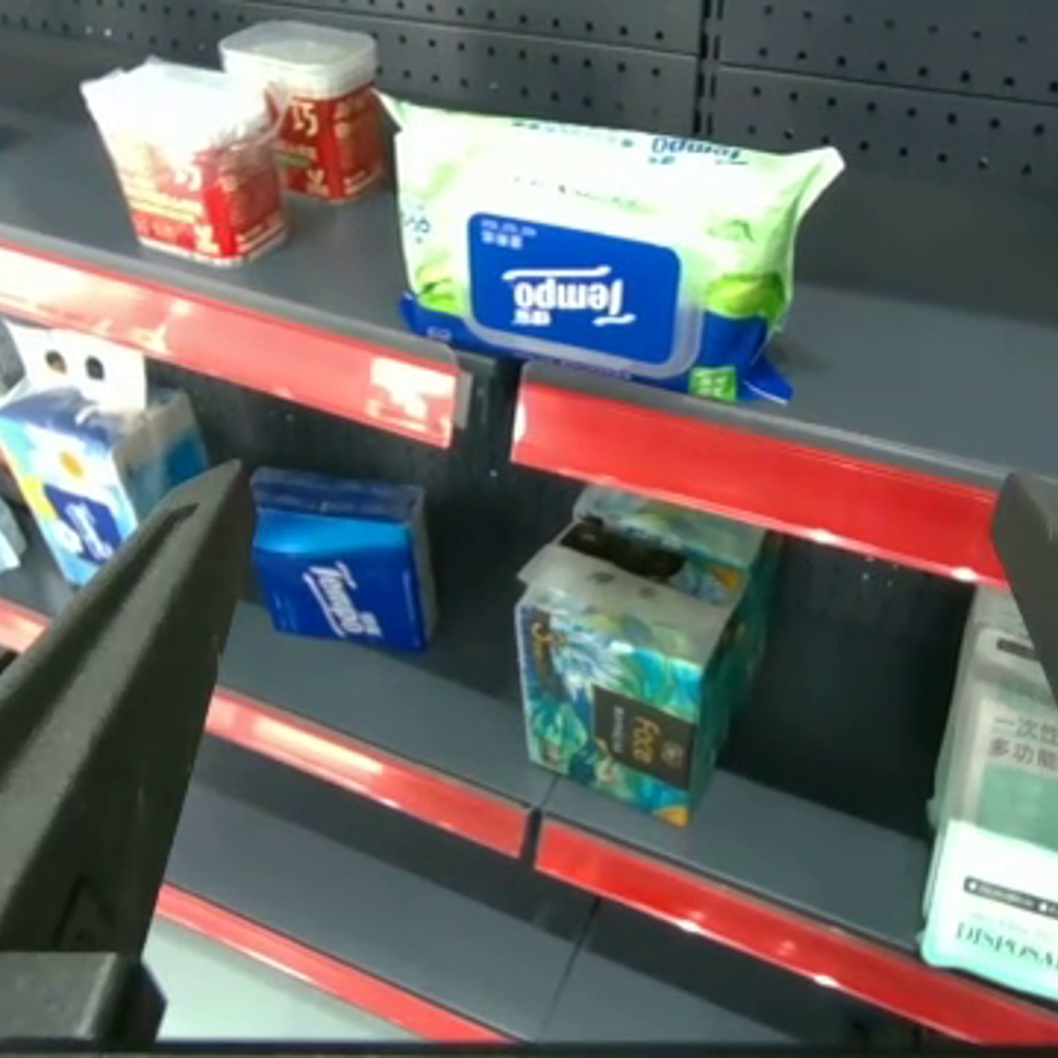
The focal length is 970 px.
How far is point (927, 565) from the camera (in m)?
0.403
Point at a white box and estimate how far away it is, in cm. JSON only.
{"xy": [1030, 839], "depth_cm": 62.3}
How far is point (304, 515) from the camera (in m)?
0.728
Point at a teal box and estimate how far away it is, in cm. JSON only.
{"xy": [630, 648], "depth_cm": 58.7}
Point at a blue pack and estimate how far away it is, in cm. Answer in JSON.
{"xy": [339, 559], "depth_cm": 73.1}
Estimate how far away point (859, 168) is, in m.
0.602
